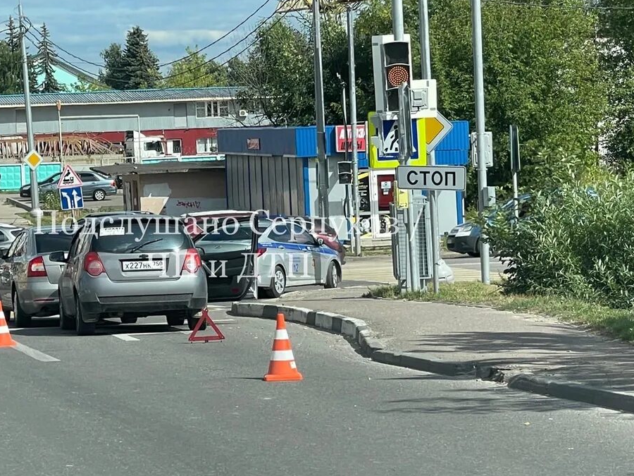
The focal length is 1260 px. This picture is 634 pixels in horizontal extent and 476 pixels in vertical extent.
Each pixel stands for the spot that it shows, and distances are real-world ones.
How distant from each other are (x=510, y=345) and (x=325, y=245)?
44.4 feet

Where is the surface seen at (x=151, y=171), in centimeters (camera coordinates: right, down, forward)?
(-666, -270, 5084)

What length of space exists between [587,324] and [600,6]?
48.6m

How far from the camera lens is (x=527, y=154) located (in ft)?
163

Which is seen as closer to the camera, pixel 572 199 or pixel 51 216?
pixel 572 199

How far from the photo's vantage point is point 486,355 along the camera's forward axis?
12.8m

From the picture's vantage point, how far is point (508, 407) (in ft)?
34.2

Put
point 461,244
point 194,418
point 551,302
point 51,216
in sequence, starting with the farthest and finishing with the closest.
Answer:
point 51,216
point 461,244
point 551,302
point 194,418

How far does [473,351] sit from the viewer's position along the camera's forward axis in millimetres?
13221

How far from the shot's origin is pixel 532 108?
48976mm

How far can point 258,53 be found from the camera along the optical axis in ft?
241

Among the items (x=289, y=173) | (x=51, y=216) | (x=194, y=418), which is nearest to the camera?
(x=194, y=418)

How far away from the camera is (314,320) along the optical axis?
18254 mm

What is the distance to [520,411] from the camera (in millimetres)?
10222

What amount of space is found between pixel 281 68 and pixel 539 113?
16.3m

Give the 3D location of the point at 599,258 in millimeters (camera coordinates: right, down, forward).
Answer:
(4192, 305, 18898)

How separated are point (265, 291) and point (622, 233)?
8507 mm

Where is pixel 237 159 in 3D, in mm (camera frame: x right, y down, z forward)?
(-3319, -3274, 52463)

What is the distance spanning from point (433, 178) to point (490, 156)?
25.4 ft

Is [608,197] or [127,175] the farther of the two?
[127,175]

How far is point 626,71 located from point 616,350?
1903 inches

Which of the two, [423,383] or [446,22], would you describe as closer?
[423,383]

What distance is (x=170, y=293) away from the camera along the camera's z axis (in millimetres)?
17492
